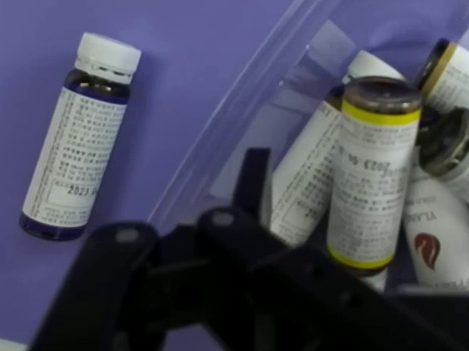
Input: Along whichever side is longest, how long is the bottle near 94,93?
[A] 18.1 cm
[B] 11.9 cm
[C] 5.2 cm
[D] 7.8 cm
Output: D
